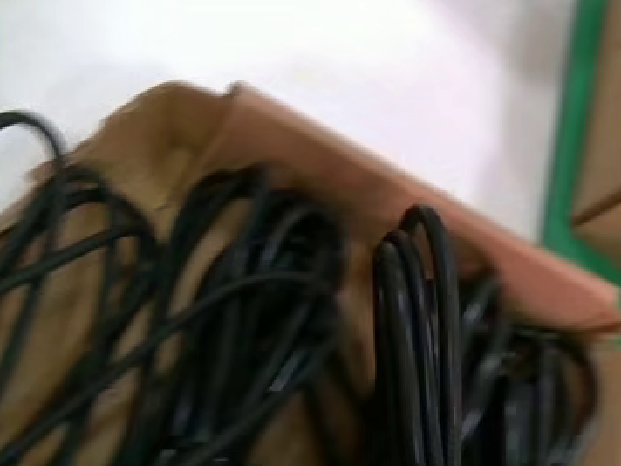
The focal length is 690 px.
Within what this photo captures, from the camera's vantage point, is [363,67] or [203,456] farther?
[363,67]

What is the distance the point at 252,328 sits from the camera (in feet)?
0.75

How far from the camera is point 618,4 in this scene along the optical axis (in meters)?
0.42

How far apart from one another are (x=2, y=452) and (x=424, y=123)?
0.776 feet

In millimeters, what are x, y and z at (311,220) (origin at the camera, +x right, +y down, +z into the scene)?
(1, -4, 256)

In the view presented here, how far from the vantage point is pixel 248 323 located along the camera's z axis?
0.23 meters

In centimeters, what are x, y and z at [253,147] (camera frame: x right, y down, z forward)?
(-2.0, -3.0, 25.4)

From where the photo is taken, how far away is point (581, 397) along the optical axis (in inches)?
10.78

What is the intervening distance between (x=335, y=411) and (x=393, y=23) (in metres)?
0.22

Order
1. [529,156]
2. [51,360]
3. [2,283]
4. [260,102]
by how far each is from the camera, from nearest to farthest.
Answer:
1. [2,283]
2. [51,360]
3. [260,102]
4. [529,156]

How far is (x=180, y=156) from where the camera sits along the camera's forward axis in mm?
268

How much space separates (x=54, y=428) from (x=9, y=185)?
0.09 metres

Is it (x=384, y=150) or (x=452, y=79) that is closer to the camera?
(x=384, y=150)

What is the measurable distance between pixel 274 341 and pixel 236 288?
0.02 m

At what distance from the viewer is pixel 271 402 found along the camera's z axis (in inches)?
8.36

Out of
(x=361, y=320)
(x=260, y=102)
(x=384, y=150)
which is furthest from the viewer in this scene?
(x=384, y=150)

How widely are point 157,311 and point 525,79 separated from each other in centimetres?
26.7

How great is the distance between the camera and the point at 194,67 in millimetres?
299

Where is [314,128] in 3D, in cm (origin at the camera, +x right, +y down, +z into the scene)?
(0.2, -3.6, 24.4)

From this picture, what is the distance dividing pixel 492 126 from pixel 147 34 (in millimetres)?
180

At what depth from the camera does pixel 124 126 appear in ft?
0.77

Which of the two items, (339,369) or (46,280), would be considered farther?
(339,369)

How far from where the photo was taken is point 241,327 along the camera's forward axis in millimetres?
228
